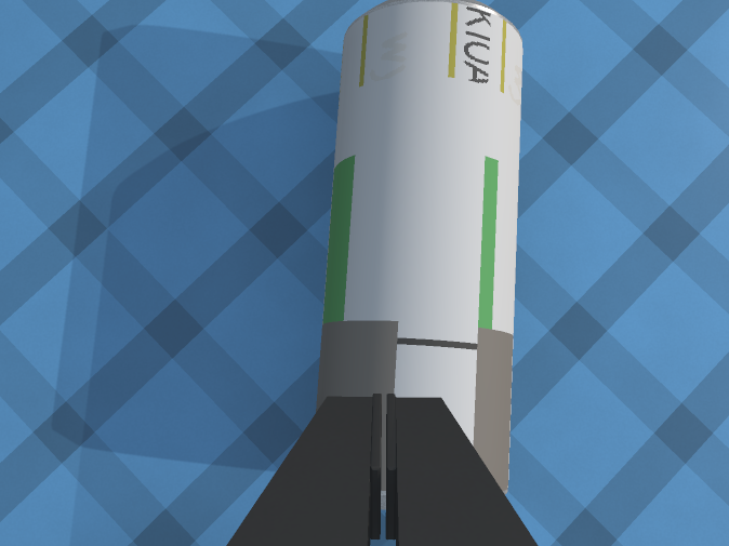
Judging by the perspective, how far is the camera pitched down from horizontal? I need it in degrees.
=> 80°.
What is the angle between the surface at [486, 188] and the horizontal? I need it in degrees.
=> 33°.
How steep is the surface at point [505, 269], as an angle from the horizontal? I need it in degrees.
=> 54°.
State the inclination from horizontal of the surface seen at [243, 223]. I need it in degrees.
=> 0°.
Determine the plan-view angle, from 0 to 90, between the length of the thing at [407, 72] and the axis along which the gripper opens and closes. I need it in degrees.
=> 87°.
